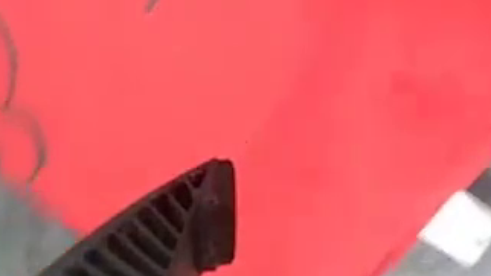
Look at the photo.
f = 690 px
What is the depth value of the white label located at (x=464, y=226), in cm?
19.0 cm.
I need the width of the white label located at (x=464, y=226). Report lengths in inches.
0.7 in.
